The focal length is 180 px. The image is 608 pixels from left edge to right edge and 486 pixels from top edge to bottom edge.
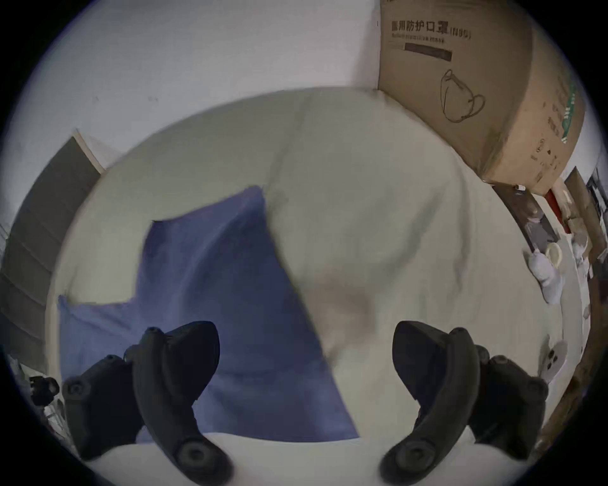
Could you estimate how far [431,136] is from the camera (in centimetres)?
27.6

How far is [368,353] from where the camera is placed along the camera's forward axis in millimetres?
114

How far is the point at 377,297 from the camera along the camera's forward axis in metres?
0.135

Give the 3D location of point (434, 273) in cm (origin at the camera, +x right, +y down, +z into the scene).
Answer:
(12.3, 2.8, 14.0)

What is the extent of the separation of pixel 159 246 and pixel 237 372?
7.04 inches

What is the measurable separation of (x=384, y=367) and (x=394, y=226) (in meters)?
0.132

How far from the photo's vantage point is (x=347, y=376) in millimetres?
107

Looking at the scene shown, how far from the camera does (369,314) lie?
129 millimetres

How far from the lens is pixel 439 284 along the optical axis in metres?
0.134

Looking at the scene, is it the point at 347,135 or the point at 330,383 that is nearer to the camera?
the point at 330,383

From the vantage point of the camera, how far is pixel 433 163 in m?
0.224

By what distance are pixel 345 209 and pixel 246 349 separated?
160 millimetres

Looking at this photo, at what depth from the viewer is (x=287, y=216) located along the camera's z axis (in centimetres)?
18.4

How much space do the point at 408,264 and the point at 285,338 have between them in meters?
0.124

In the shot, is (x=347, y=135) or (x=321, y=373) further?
(x=347, y=135)

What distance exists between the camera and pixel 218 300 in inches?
5.64

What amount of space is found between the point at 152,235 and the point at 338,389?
0.277 metres

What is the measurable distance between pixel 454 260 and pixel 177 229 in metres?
0.322

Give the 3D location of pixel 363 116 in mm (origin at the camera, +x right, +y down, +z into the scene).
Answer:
(131, -278, 317)

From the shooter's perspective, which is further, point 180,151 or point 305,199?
point 180,151

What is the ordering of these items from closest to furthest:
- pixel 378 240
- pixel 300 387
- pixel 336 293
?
pixel 300 387 → pixel 336 293 → pixel 378 240

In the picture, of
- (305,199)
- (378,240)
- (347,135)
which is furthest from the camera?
(347,135)

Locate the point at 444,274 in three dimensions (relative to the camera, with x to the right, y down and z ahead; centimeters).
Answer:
(13.6, 3.0, 13.8)
